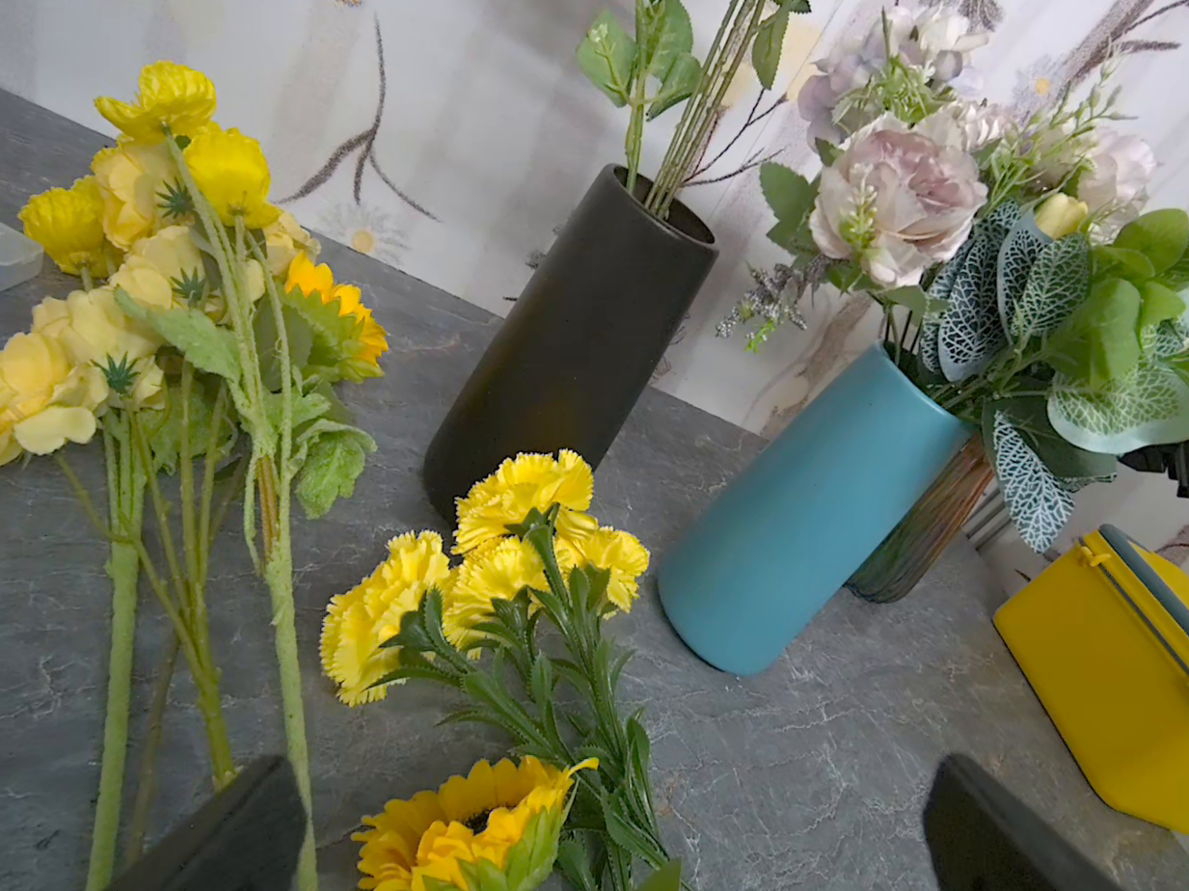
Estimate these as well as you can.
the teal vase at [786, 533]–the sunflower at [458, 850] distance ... 23.4 cm
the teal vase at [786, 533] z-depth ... 37.4 cm
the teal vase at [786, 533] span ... 19.9 cm
